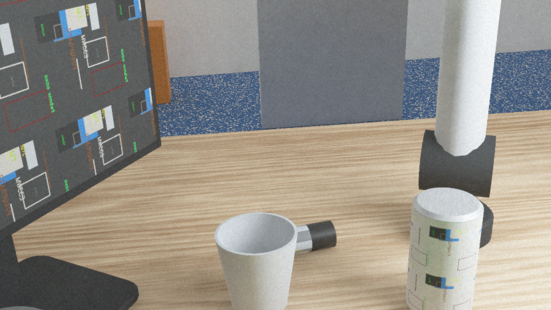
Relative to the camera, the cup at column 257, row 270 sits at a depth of 574 mm.
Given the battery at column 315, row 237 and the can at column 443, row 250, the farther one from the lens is the battery.
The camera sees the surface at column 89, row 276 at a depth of 672 mm.
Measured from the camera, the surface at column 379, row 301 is 631 mm away.
